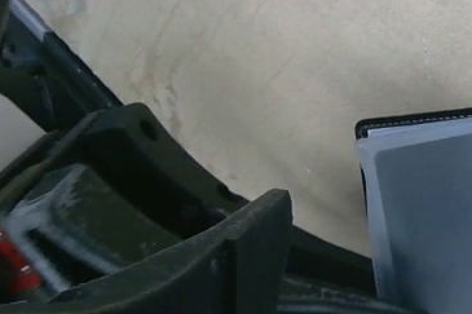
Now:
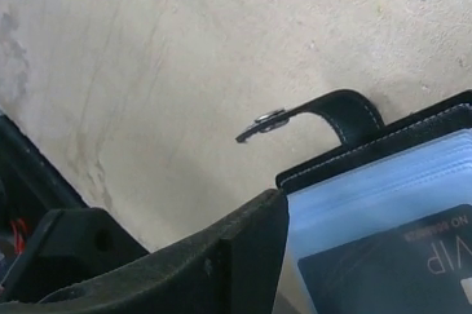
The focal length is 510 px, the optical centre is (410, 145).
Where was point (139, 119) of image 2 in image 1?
[234, 41]
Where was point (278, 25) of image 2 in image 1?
out of view
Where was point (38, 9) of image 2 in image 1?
out of view
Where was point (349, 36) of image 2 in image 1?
out of view
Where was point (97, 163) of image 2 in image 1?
[168, 86]
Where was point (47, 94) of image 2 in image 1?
[114, 12]
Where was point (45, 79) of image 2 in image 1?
out of view
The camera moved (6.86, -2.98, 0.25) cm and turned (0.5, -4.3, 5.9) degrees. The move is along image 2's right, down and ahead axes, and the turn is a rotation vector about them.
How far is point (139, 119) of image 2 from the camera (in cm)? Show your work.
Match in image 1: (234, 41)
Lens distortion: small
Corrected for the turn = (234, 41) rotated by (-0.5, 4.3, -5.9) degrees = (267, 64)
Shift in x = 267 - 139 = 128 px
Pixels from centre = 267 - 410 = -143 px
Depth = (focal length * move right - pixels from centre * move ahead) / shift = (510 * 6.86 - (-143) * 0.25) / 128 = (3498.6 - (-35.75)) / 128 = 3534.35 / 128 = 27.6 cm
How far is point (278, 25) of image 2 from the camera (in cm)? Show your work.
Match in image 1: out of view, so can't triangulate
Estimated depth ~ 19.8 cm
